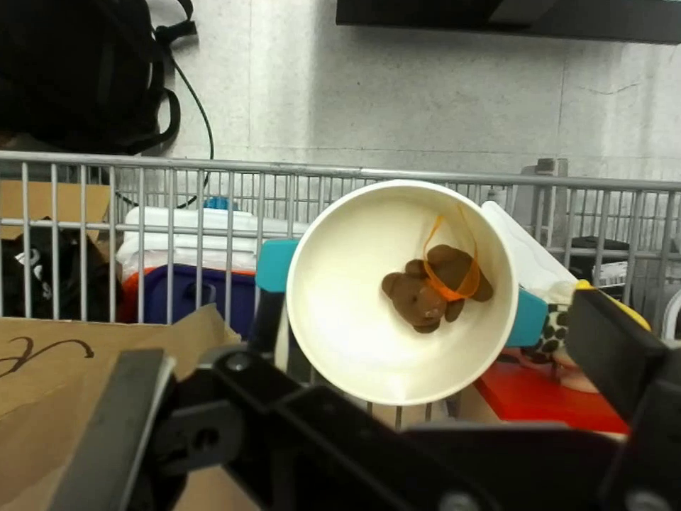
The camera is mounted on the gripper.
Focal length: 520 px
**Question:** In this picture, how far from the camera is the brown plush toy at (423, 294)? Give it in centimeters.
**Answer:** Close to 30.7 cm.

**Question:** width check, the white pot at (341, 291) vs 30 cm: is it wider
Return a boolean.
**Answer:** false

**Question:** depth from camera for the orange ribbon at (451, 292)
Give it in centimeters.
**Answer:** 30.8 cm or so.

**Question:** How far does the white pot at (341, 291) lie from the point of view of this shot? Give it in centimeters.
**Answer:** Approximately 31.6 cm.

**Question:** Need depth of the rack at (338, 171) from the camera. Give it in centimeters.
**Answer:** Around 32.9 cm.

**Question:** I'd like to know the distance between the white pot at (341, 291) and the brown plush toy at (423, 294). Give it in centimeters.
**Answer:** About 4.9 cm, straight-line.

